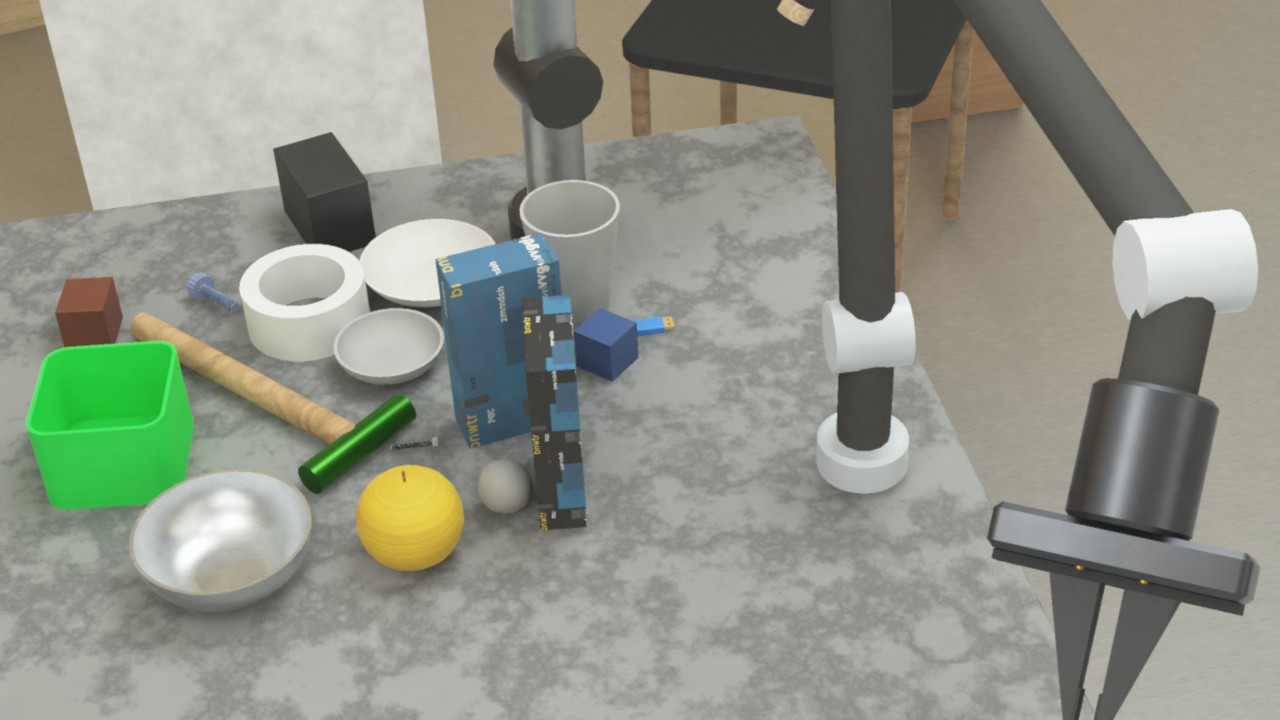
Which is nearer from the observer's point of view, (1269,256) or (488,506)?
(488,506)

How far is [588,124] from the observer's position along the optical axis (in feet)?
11.191

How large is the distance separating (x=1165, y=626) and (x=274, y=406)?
0.837m

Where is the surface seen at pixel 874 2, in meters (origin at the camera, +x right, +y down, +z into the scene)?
(0.163, -0.248, 1.346)

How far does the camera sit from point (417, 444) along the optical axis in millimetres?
1591

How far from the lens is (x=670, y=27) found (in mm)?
2738

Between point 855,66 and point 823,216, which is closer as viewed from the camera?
point 855,66

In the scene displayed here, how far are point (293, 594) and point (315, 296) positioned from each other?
376 mm

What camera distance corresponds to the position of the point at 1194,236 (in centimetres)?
102.5

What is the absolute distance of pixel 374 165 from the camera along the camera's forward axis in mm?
3172

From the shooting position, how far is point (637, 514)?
5.000 ft

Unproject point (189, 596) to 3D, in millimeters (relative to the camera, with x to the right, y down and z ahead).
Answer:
(-327, 172, 1407)

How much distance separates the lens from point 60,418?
5.262ft

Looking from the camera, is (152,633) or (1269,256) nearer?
(152,633)

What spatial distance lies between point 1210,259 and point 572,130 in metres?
0.812

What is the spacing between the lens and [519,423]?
5.230 feet

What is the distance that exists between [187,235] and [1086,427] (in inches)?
41.86

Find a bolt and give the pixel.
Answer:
[418, 444]
